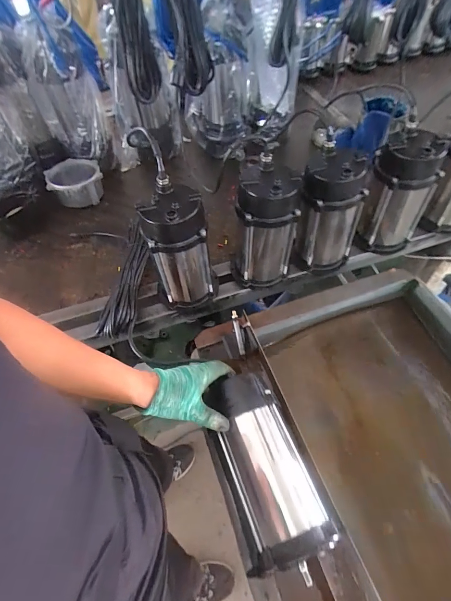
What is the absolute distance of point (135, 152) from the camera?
111.7 centimetres

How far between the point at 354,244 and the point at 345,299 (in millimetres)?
151

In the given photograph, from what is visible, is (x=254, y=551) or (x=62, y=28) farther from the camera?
(x=62, y=28)

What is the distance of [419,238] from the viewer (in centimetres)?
86.0

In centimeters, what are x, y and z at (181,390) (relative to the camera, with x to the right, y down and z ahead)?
(-6.3, 12.9, 46.4)

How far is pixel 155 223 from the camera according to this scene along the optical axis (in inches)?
22.18

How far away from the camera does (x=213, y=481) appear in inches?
51.56

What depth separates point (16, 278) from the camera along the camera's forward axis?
86.2cm

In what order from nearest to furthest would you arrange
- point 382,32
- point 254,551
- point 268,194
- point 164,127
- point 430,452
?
point 254,551, point 268,194, point 430,452, point 164,127, point 382,32

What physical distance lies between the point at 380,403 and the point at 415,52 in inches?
67.75

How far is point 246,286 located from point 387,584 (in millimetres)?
658

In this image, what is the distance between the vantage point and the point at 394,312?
841mm

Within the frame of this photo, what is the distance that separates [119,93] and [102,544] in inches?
44.72

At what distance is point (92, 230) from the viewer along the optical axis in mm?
919

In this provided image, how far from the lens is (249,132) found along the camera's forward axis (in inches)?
43.99

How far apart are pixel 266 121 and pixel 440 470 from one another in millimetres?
1033

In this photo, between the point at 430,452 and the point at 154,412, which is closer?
the point at 154,412

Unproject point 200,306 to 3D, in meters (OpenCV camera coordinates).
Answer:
(-0.058, 0.013, 0.752)

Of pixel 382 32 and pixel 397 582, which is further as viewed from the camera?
pixel 382 32

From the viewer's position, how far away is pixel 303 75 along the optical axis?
1.341 m

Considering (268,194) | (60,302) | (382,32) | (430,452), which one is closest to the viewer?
(268,194)

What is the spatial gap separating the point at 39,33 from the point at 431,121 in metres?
1.300

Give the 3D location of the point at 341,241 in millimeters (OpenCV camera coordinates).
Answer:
(262, -133, 728)
